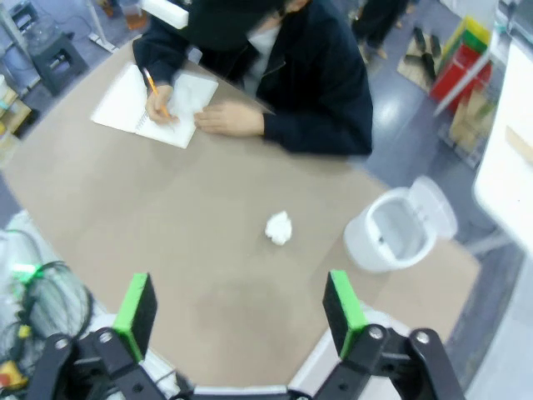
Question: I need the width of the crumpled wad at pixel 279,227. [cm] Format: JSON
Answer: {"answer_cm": 5.5}

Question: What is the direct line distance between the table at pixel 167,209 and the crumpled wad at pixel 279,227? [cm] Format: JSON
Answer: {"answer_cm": 24.1}

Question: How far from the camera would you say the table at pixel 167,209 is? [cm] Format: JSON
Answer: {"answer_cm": 62.8}

